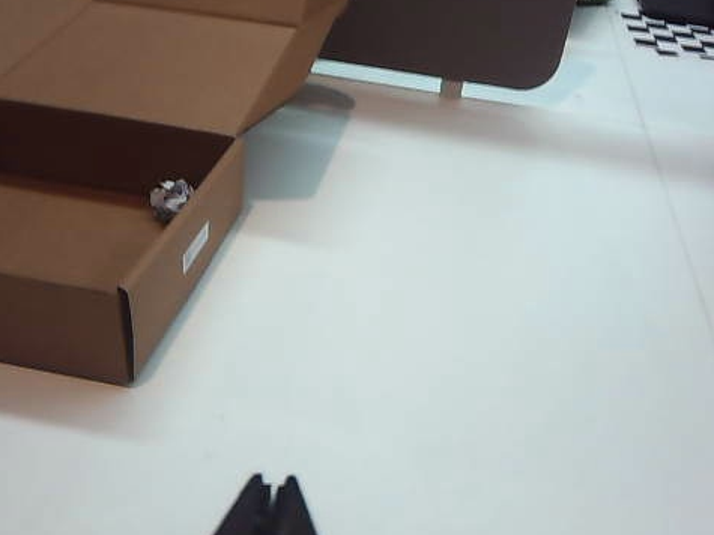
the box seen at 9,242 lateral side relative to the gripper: Left.
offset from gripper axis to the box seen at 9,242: 21.6 centimetres left, 15.7 centimetres down.
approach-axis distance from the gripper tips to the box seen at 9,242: 31.9 centimetres.
